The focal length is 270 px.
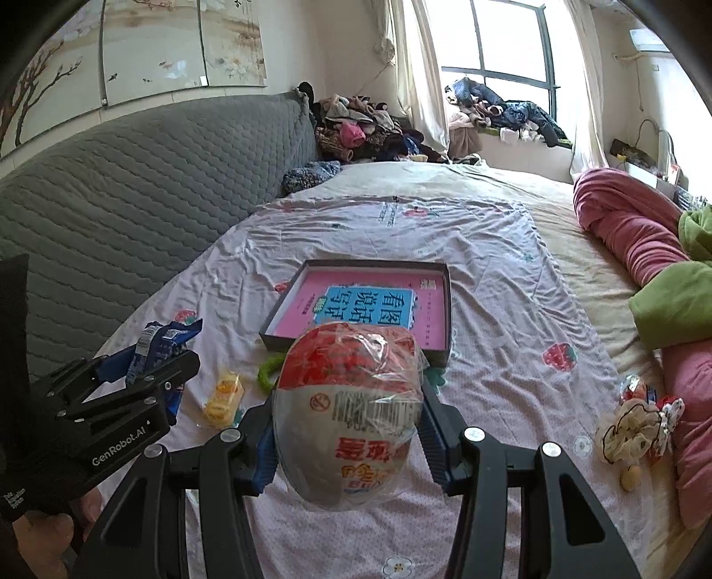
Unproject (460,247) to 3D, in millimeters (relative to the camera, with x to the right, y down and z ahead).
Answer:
(249, -149, 590)

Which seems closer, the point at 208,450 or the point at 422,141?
the point at 208,450

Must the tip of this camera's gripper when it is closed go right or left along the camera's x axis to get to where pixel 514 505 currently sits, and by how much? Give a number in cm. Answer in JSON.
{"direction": "right", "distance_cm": 16.9}

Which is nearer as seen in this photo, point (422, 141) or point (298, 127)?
point (298, 127)

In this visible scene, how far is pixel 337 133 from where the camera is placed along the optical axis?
62.81 inches

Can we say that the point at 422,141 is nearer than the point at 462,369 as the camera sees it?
No

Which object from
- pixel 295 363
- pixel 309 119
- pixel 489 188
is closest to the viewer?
pixel 295 363

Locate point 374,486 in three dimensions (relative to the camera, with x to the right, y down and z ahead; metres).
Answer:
(0.006, 0.053, 0.071)

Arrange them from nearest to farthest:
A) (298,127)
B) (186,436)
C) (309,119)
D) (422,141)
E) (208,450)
(208,450)
(186,436)
(298,127)
(309,119)
(422,141)

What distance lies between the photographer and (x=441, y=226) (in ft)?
2.29

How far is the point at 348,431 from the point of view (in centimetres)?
7.1

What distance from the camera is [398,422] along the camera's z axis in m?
0.07

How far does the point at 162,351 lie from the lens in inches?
5.92

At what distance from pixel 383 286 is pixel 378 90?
7.988 ft

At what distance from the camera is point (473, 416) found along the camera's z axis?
0.30 m

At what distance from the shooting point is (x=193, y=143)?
0.74m

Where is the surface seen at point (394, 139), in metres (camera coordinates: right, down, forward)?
(0.288, -1.222, 1.652)

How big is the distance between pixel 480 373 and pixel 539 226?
63.2 centimetres

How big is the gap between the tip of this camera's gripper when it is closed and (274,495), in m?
0.23

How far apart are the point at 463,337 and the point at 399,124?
229.1 centimetres

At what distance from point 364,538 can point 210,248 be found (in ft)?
2.82

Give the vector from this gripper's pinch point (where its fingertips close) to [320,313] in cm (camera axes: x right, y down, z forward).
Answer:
(-6.2, -3.3, 36.9)

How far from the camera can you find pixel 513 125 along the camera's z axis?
187.1cm

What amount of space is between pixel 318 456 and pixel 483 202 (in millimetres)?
962

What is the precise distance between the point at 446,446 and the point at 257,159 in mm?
1345

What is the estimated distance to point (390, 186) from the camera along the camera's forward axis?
42.99 inches

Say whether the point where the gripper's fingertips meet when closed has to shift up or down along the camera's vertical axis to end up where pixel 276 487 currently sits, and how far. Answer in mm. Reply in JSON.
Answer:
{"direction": "down", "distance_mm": 164}
